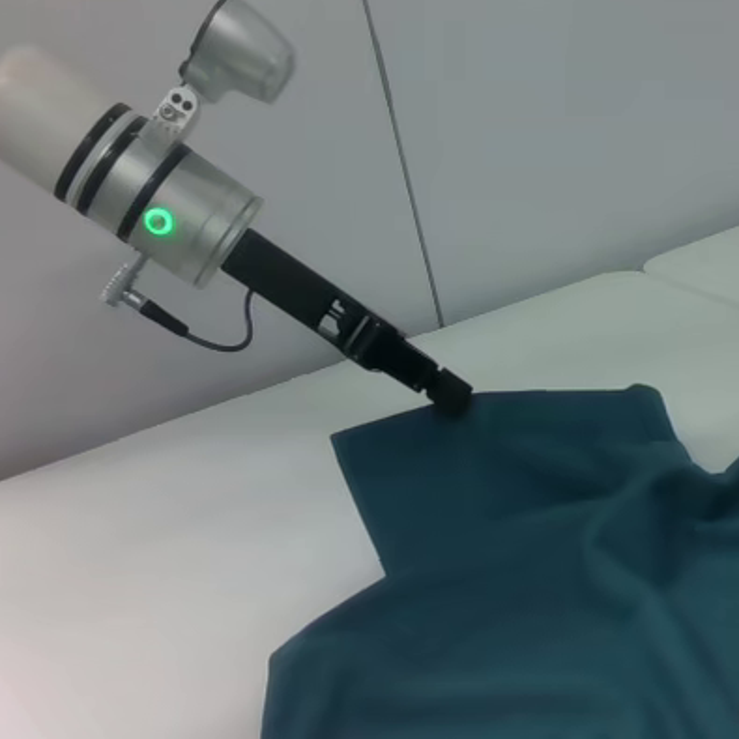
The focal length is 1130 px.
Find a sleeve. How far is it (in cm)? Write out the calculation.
Pixel: (434, 481)
Edge pixels: (360, 510), (657, 393)
Apparent size = sqrt((657 - 360)**2 + (510 - 393)**2) = 319 px
Physical size ~ 18.5 cm
Distance from the camera = focal length * physical size / apparent size = 1130 * 18.5 / 319 = 65.5 cm
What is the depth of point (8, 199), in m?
0.785
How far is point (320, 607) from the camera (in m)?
0.562
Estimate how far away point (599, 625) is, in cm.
47.9
